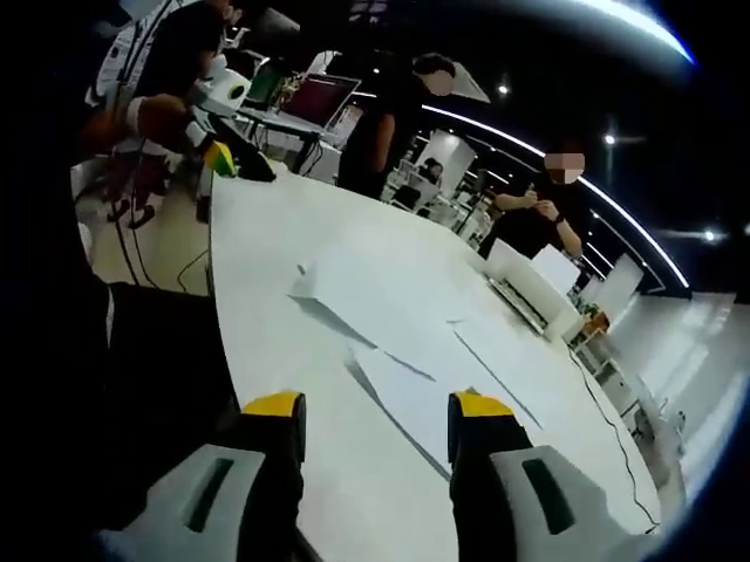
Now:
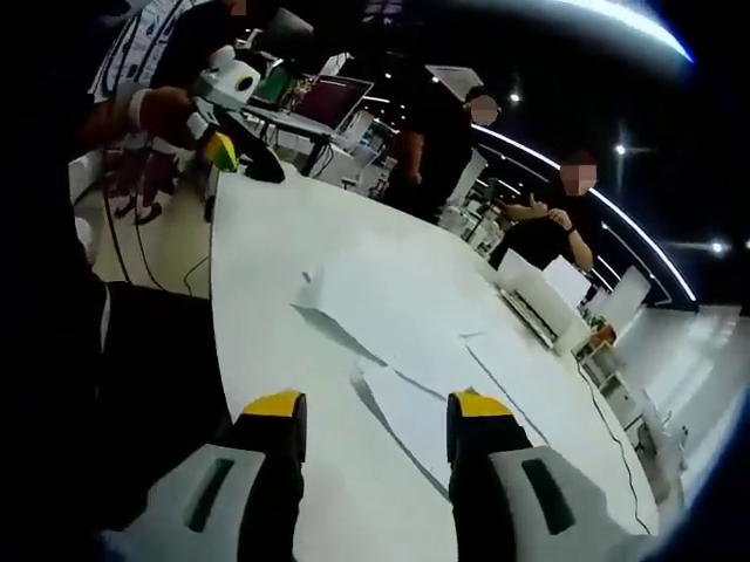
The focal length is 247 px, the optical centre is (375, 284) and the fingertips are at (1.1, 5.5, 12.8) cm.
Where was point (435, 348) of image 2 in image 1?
[425, 334]
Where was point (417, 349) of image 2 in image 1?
[407, 334]
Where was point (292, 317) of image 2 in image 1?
[288, 306]
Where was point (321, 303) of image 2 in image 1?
[315, 293]
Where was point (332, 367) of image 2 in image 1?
[327, 350]
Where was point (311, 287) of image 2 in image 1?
[305, 279]
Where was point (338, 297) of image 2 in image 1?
[332, 287]
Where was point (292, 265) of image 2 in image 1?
[287, 258]
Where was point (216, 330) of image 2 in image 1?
[220, 326]
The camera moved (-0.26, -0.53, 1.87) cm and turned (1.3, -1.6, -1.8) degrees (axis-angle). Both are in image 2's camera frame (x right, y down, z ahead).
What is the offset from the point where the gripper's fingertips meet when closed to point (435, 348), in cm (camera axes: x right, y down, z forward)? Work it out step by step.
In image 1: (425, 334)
Lens distortion: small
With the camera's turn undone = (425, 334) rotated by (-1.3, 1.6, 1.8) degrees = (431, 342)
Shift in y = 342 - 348 = -6 px, too small to triangulate
Depth by eye ≈ 31.6 cm
Right of the camera ≈ 8.0 cm
Down from the camera ≈ 8.6 cm
Offset = (right, down, depth) - fingertips = (8.0, 8.6, 31.6) - (1.1, 5.5, 12.8) = (6.9, 3.1, 18.8) cm
Would the fingertips close on that exact spot? no
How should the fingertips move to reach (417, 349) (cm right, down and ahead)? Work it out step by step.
In image 1: (407, 334)
Lens distortion: small
With the camera's turn undone = (407, 334) rotated by (-1.3, 1.6, 1.8) degrees = (413, 341)
Shift in y = 341 - 349 = -8 px, too small to triangulate
Depth by eye ≈ 29.4 cm
Right of the camera ≈ 5.2 cm
Down from the camera ≈ 8.0 cm
Offset = (right, down, depth) - fingertips = (5.2, 8.0, 29.4) - (1.1, 5.5, 12.8) = (4.1, 2.5, 16.6) cm
Would the fingertips close on that exact spot? no
